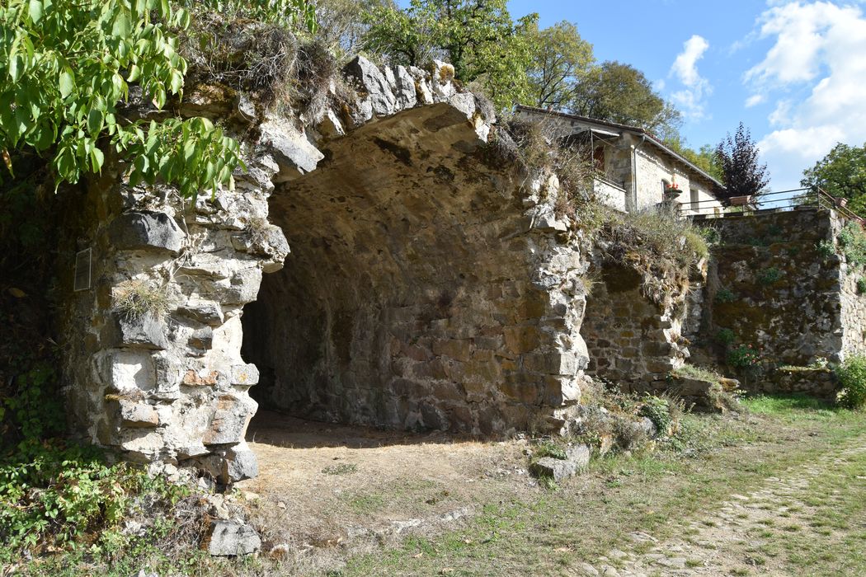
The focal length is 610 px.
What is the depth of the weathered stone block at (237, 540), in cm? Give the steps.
Edges: (208, 539), (260, 539)
True span ≈ 33.3 cm
Apparent span = 260 - 208 = 52 px
Depth = focal length · true span / apparent span = 610 · 33.3 / 52 = 390.6 cm
